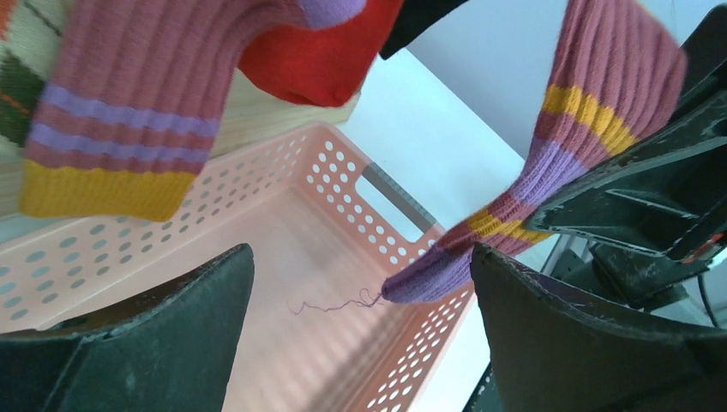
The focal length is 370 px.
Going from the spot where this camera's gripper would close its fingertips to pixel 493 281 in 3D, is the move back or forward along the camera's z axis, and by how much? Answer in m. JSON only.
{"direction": "back", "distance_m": 0.027}

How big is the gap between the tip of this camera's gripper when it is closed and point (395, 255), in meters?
0.22

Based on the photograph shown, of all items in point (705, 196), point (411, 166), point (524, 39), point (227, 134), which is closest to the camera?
point (705, 196)

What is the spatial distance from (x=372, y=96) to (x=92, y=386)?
22.11 inches

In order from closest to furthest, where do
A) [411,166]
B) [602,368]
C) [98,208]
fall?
[602,368]
[98,208]
[411,166]

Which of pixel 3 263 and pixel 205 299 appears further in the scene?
pixel 3 263

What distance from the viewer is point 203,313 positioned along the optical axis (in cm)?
10.2

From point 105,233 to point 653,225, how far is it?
11.90 inches

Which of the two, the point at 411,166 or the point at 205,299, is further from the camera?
the point at 411,166

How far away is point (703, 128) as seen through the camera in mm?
146

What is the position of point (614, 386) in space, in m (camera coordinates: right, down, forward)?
(0.044, 0.031, 0.064)

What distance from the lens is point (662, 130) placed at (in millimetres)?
153

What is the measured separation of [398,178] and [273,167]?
193 mm

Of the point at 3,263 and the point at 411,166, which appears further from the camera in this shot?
the point at 411,166

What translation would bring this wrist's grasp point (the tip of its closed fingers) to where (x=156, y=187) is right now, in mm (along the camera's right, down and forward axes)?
(-119, -29, 61)

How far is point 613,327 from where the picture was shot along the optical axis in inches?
2.57

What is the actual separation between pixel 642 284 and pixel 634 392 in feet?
1.31

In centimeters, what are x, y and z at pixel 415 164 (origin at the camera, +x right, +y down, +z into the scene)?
(7.1, -6.1, 52.1)

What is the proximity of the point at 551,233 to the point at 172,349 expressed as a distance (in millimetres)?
158

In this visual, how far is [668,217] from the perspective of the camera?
6.91 inches

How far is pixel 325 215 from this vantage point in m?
0.39

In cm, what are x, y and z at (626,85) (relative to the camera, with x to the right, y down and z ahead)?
(10.0, -4.7, 14.0)

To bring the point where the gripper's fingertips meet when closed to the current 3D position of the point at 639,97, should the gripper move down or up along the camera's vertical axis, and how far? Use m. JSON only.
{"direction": "up", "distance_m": 0.061}

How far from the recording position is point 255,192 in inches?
13.53

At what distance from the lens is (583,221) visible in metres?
0.17

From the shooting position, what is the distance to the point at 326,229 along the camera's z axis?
0.38 meters

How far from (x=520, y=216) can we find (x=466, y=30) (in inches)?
27.01
